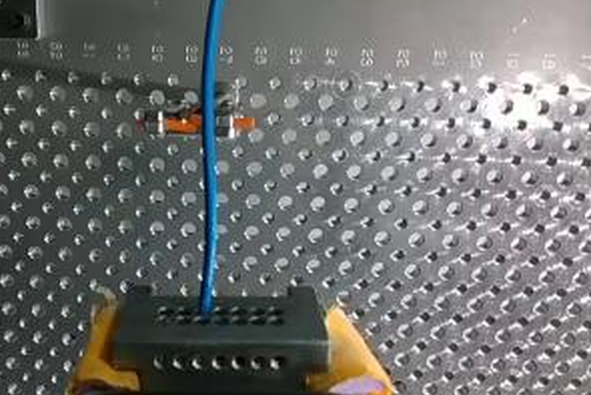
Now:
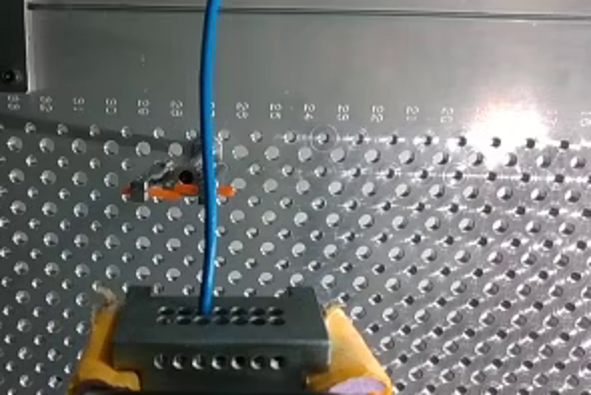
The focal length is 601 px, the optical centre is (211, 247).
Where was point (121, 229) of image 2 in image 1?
[134, 183]
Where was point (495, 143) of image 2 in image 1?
[527, 89]
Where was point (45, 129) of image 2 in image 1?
[55, 77]
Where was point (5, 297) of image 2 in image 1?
[17, 253]
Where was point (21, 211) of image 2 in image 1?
[31, 163]
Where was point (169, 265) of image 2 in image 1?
[183, 220]
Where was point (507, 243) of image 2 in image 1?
[537, 196]
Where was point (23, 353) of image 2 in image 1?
[36, 310]
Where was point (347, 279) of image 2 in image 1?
[368, 234]
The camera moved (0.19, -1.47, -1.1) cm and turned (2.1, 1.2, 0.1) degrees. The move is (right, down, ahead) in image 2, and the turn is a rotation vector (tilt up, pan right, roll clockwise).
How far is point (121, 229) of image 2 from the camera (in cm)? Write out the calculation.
Match in image 1: (134, 183)
Lens distortion: small
Without the rotation = (134, 183) rotated by (-2.1, -1.2, -0.1) degrees = (121, 205)
Disparity in y = 205 - 229 = -24 px
Pixels from centre = 205 - 247 = -42 px
Depth = (focal length · move down - pixels from centre · move ahead) / disparity = (601 · (-1.47) - (-42) · (-1.1)) / (-24) = (-883.47 - 46.2) / (-24) = -929.67 / (-24) = 38.7 cm
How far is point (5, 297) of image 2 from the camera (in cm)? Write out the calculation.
Match in image 1: (17, 253)
Lens distortion: small
Without the rotation = (17, 253) rotated by (-2.1, -1.2, -0.1) degrees = (3, 276)
Disparity in y = 276 - 297 = -21 px
Pixels from centre = 276 - 247 = 29 px
Depth = (focal length · move down - pixels from centre · move ahead) / disparity = (601 · (-1.47) - 29 · (-1.1)) / (-21) = (-883.47 - (-31.9)) / (-21) = -851.57 / (-21) = 40.6 cm
